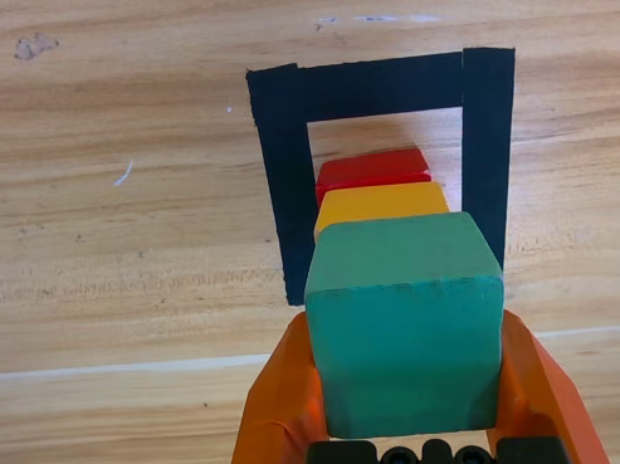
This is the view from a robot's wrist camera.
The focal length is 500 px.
- Moving straight from the camera at a steady speed, which of the green cube at pixel (405,293) or the small matte yellow cube at pixel (375,203) would be reached later?
- the small matte yellow cube
- Sliding the green cube at pixel (405,293) straight sideways out of the frame, which way is the longer trip, left or right?
- left
- If a robot cleared objects in order of distance from the camera, nearest first, would the green cube at pixel (405,293) be cleared before the small matte yellow cube at pixel (375,203)?
- yes
